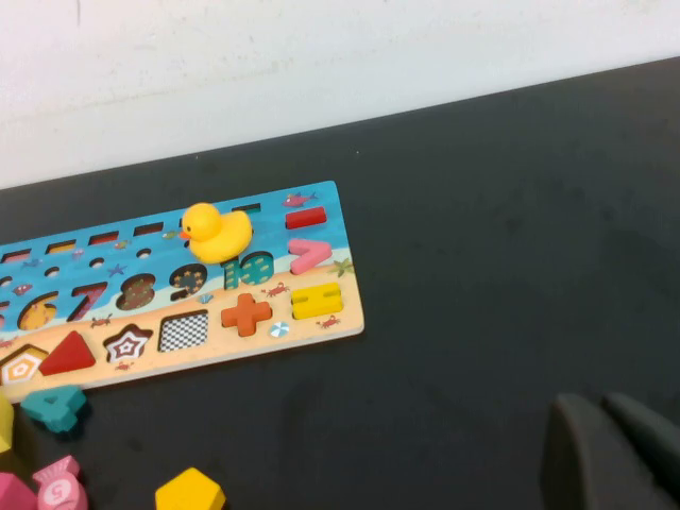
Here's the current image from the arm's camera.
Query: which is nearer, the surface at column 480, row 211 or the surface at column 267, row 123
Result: the surface at column 480, row 211
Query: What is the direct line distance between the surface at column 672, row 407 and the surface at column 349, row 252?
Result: ~19.8 cm
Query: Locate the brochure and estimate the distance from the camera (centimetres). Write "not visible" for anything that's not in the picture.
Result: not visible
